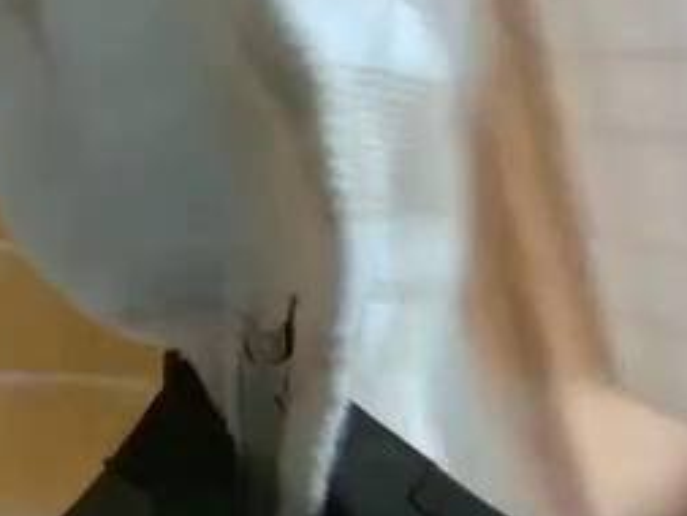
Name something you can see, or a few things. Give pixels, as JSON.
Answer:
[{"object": "towel", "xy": [253, 338]}]

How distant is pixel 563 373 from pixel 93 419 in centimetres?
17.9

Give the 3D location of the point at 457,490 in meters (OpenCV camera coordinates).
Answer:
(0.009, 0.019, 0.074)

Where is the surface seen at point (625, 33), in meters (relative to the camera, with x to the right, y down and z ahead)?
(0.081, -0.066, 0.276)

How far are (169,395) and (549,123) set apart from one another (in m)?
0.252

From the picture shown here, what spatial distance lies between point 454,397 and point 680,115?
0.112 m

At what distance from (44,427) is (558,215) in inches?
7.59

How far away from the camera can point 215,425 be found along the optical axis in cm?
8.3

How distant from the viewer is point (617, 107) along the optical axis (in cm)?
29.2

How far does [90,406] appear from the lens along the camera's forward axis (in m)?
0.235

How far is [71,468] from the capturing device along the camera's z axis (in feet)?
0.769

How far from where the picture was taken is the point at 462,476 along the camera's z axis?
1.042 ft

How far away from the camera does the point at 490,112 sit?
0.995ft

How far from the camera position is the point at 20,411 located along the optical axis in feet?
0.735

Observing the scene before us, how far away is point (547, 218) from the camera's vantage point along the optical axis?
0.324 meters
